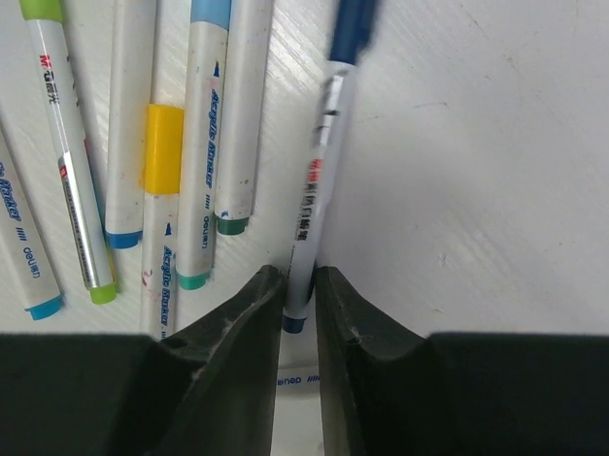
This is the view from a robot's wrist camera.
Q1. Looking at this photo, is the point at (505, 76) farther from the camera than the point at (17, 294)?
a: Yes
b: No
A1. b: No

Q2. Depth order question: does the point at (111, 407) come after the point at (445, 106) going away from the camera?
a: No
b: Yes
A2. a: No

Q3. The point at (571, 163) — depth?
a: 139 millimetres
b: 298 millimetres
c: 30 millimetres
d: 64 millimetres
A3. a: 139 millimetres

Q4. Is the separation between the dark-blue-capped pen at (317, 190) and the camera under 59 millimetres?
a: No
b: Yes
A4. a: No

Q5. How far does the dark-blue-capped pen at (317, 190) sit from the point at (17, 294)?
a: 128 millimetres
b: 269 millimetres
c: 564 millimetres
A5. a: 128 millimetres

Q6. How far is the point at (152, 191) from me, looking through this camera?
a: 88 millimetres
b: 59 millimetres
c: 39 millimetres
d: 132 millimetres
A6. d: 132 millimetres

